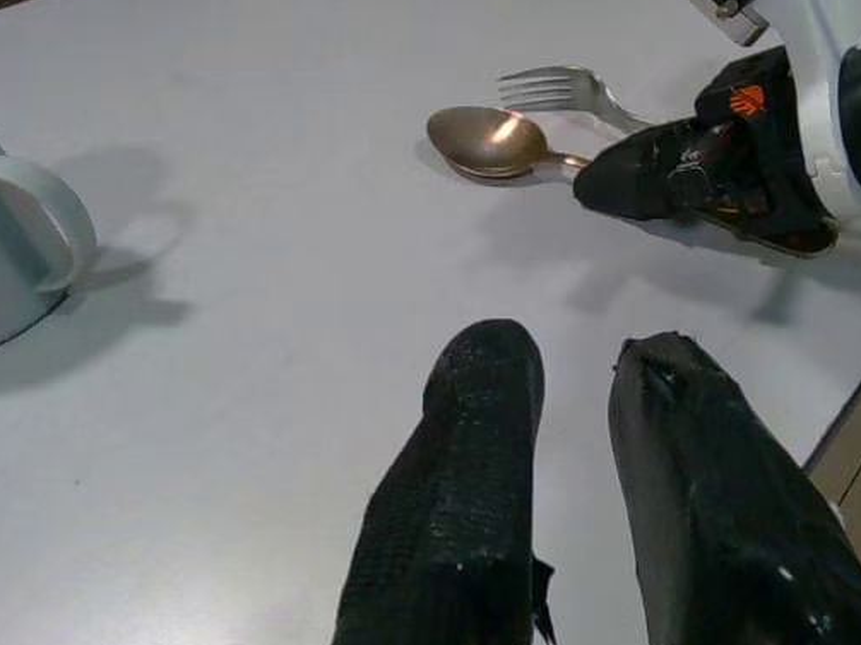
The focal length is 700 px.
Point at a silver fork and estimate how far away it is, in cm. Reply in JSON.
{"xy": [567, 86], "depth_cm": 34.4}
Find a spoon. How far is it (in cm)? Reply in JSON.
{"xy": [486, 142], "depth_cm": 32.7}
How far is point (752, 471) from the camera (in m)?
0.066
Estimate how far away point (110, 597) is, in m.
0.196
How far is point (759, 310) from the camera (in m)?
0.253
